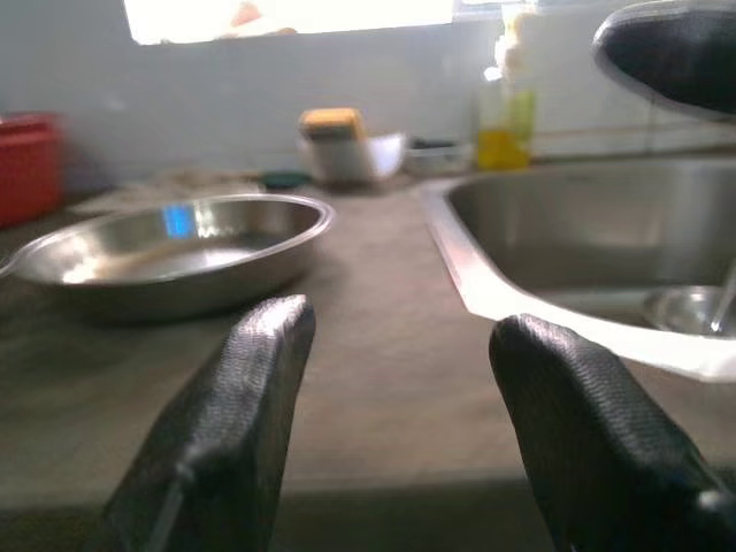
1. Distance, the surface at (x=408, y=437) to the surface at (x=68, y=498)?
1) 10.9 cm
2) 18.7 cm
1
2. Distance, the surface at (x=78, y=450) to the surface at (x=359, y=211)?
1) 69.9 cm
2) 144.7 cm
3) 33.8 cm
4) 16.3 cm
3
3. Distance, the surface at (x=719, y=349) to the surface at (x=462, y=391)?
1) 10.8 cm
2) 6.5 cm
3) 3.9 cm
1
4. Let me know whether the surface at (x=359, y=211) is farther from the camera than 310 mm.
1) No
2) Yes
2
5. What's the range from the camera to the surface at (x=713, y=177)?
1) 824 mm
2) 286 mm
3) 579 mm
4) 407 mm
3
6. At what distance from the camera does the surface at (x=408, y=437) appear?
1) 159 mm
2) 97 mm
1
